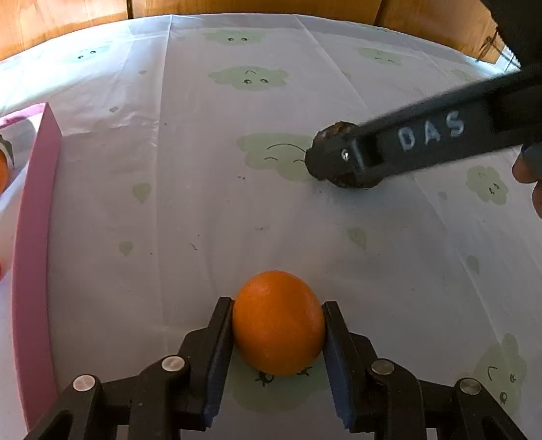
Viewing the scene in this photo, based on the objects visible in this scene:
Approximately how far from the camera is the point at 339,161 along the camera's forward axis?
0.141 m

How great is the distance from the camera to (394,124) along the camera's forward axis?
0.262 feet

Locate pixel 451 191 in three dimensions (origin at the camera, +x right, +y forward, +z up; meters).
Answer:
(0.135, 0.195, 0.022)

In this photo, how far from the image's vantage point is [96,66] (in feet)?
0.738

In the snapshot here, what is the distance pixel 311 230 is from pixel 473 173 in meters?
0.173

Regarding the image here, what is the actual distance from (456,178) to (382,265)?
0.401 feet

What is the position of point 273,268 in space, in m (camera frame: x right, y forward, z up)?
(0.001, 0.139, -0.022)

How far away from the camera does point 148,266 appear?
0.421ft

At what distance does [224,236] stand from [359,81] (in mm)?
218

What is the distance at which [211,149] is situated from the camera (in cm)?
17.8

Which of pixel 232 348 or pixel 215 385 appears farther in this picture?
pixel 232 348

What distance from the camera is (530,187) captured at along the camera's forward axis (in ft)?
0.759

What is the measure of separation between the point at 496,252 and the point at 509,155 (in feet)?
0.563

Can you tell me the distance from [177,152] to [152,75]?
0.106 meters

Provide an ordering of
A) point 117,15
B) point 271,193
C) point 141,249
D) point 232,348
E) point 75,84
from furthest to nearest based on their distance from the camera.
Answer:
point 117,15, point 75,84, point 271,193, point 141,249, point 232,348

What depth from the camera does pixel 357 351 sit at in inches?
3.22

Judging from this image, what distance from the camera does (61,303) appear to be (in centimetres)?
10.9

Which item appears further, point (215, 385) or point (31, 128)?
point (31, 128)

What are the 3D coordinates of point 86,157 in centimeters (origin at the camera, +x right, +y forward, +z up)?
(-11.6, 15.9, 4.0)

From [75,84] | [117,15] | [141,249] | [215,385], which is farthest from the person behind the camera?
[117,15]

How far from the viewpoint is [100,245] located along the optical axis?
129mm

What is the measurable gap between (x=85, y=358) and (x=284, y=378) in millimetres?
85

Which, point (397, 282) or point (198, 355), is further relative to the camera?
point (397, 282)
